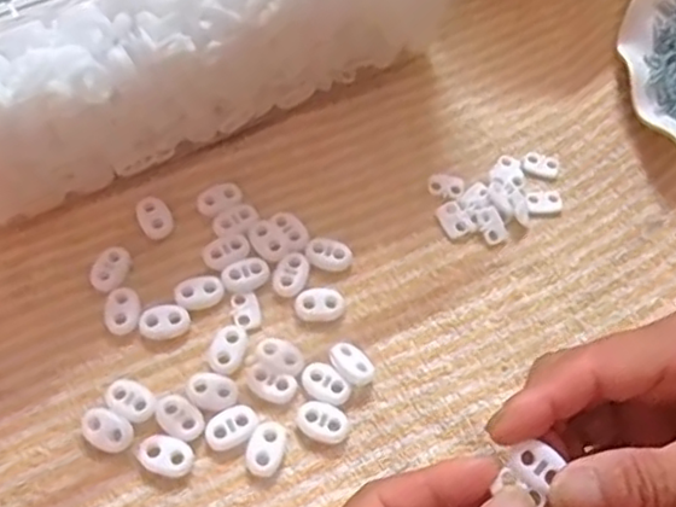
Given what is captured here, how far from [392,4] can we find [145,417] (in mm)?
221

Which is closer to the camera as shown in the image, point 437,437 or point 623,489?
point 623,489

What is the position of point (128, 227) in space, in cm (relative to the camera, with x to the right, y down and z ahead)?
(-10.1, -1.2, 35.9)

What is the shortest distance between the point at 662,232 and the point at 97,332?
0.278 meters

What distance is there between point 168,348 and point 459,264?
0.142 metres

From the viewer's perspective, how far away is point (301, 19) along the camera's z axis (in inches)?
12.82

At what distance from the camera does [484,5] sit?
44.6 cm

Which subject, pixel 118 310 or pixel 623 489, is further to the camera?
pixel 118 310

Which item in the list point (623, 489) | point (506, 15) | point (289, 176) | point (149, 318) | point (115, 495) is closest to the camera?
point (623, 489)

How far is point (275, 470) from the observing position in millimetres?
307

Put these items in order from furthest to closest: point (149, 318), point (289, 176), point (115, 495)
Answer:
1. point (289, 176)
2. point (149, 318)
3. point (115, 495)

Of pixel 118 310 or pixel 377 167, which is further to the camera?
pixel 377 167

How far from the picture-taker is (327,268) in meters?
0.354

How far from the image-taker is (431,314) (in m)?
0.351

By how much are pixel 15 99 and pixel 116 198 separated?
9.1 cm

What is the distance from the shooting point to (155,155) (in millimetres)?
357

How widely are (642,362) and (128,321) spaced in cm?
21.2

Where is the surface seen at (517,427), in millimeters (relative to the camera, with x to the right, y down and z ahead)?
(63, 61, 262)

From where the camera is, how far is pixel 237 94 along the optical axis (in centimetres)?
35.2

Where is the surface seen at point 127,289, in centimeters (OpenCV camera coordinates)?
(-9.7, 1.6, 34.2)

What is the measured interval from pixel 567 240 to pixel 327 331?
13.0cm

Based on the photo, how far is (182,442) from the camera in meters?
0.309

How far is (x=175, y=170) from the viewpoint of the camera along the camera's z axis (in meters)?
0.373
